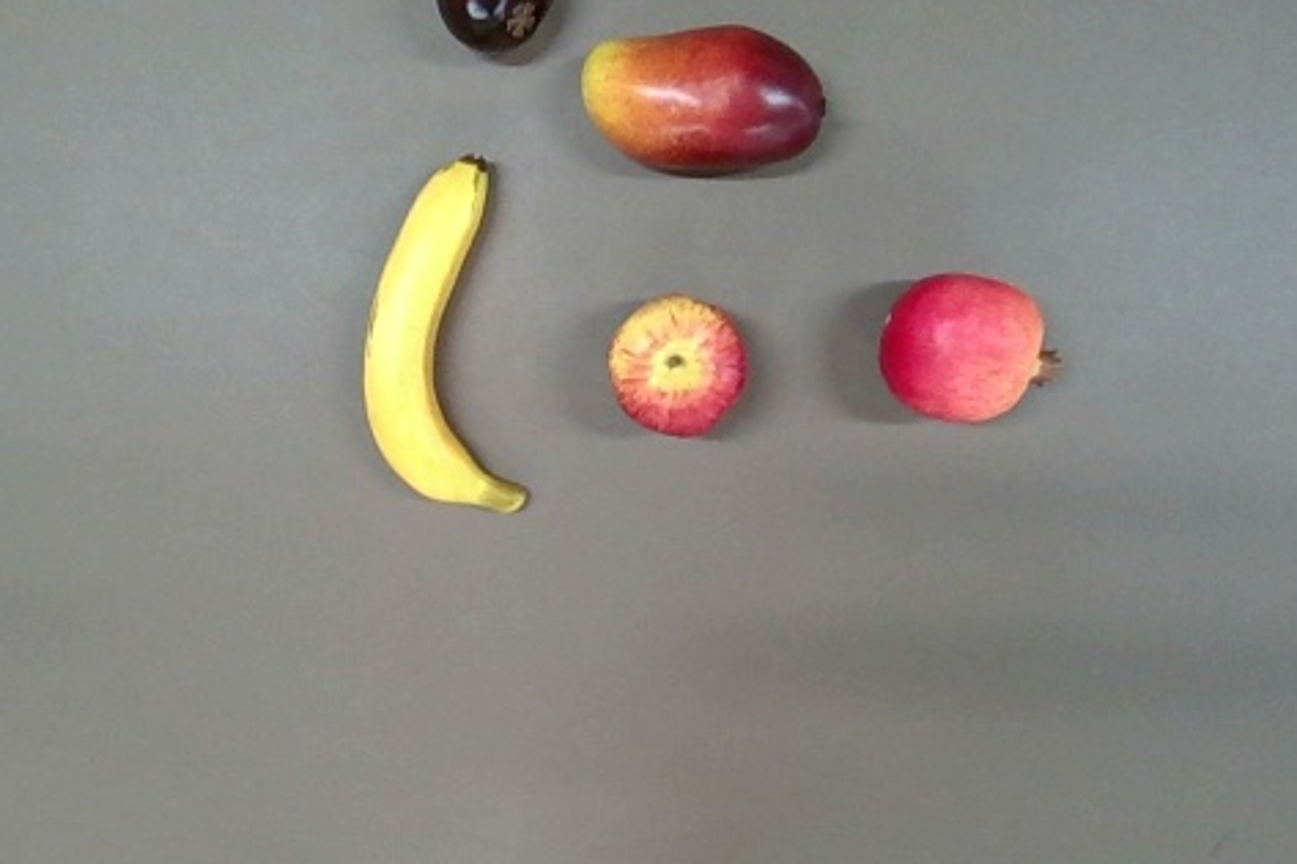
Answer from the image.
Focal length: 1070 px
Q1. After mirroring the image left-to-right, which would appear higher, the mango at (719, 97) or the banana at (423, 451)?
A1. the mango

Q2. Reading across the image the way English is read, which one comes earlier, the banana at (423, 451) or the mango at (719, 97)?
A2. the banana

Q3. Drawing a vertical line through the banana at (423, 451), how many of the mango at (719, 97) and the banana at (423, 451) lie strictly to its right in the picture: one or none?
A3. one

